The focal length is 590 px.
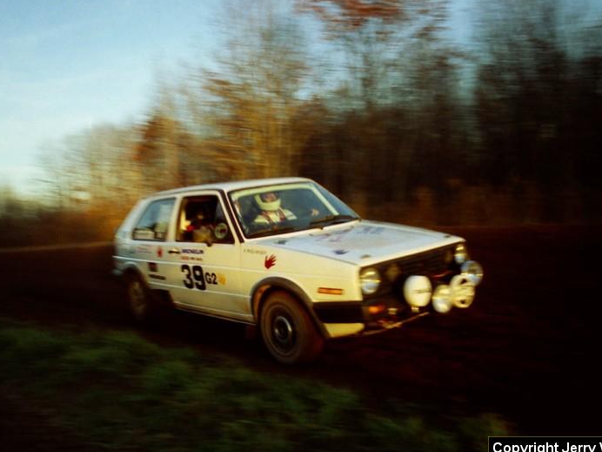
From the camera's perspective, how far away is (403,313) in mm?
5319

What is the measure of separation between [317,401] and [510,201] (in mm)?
11614

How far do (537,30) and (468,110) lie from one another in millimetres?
2705

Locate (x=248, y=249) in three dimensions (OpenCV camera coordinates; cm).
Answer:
(-55, 24, 607)

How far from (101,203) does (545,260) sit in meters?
18.9

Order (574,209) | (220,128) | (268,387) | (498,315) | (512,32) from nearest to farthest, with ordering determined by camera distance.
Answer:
1. (268,387)
2. (498,315)
3. (574,209)
4. (512,32)
5. (220,128)

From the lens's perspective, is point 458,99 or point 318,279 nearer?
point 318,279

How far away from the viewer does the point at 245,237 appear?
618 cm

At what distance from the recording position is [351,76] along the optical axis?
1787 cm

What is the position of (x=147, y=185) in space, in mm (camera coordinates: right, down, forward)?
(-6150, -1637, 23374)

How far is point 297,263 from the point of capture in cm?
549

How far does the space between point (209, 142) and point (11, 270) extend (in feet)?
26.6

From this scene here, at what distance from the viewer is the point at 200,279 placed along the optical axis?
265 inches

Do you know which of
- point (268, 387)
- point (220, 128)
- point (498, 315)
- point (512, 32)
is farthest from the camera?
point (220, 128)

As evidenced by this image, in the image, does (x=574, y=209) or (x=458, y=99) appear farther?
(x=458, y=99)

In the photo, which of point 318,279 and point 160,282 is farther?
point 160,282

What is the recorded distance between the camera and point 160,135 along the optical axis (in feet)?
75.0

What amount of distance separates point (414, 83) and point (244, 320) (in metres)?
13.0

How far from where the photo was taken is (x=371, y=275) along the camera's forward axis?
5130 millimetres

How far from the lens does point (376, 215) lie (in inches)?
696

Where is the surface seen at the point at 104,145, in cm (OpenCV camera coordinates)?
(-838, -346, 2488)

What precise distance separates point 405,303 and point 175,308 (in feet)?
10.8

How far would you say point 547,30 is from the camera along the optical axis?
621 inches
